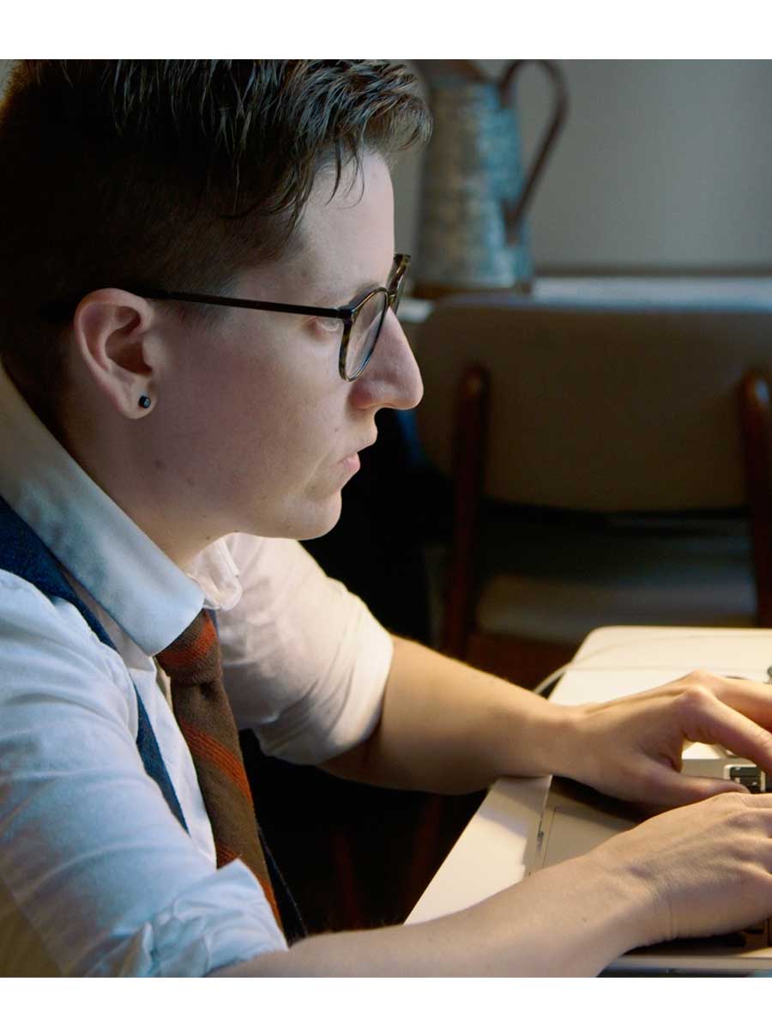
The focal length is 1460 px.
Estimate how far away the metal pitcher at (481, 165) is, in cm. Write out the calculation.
Opposite edges: (481, 62), (478, 291)
Physical size ≈ 37.5 cm
Size in pixels = √((481 − 478)² + (291 − 62)²) = 229 px
Depth = focal length × physical size ÷ size in pixels = 1460 × 37.5 ÷ 229 = 239.1 cm
